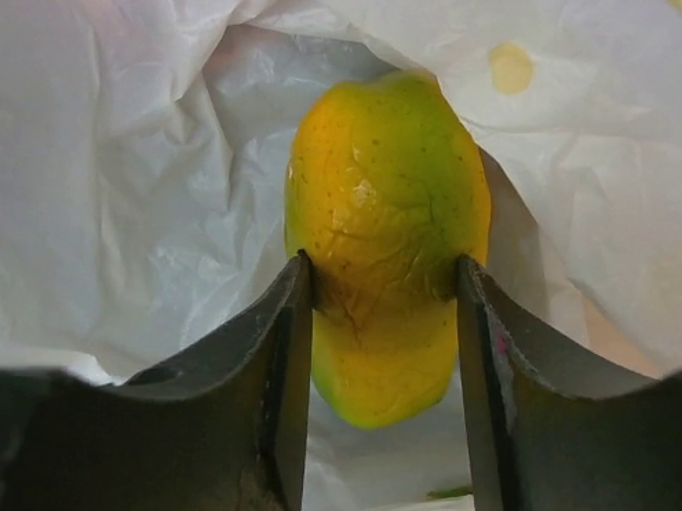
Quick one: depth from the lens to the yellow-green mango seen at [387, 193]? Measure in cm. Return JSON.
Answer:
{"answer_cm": 13.5}
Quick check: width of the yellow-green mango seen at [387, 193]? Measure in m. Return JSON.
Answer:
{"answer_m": 0.052}
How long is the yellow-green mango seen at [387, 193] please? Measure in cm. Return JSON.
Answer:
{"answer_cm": 9.5}
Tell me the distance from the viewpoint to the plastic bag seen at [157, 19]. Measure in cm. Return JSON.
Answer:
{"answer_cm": 16.9}
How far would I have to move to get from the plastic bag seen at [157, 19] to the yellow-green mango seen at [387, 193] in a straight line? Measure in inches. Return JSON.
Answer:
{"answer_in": 3.9}
